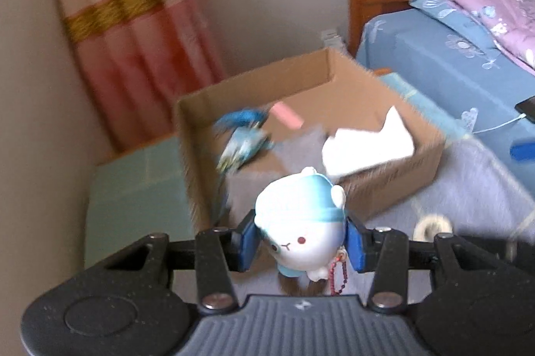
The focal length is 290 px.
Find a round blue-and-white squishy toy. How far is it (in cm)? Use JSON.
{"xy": [300, 210], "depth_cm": 12.0}
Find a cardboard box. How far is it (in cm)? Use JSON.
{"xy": [332, 93], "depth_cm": 44.2}
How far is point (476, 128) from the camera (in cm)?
69.5
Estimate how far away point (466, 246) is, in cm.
8.3
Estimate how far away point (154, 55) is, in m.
0.563
